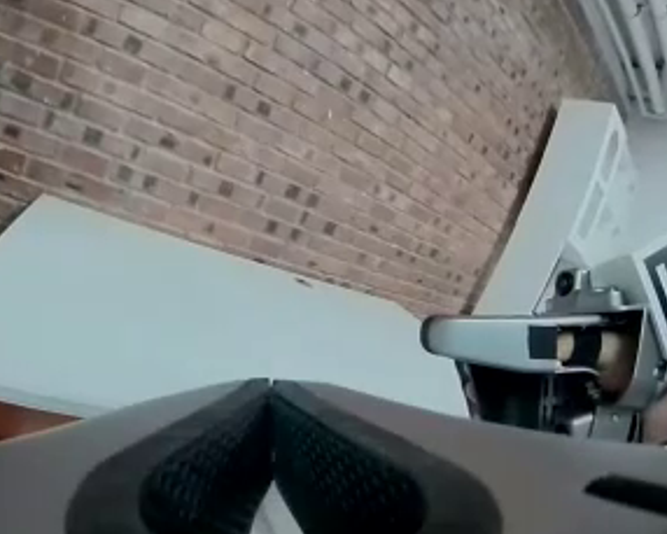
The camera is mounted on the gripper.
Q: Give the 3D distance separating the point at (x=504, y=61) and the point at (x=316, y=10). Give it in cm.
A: Approximately 92.8 cm
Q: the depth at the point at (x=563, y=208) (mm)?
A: Approximately 1481 mm
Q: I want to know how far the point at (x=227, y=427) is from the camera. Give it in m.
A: Approximately 0.082 m
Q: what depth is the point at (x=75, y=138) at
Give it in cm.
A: Approximately 63.8 cm
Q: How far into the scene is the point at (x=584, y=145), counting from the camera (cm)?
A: Approximately 144.2 cm
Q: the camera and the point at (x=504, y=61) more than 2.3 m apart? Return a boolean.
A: False
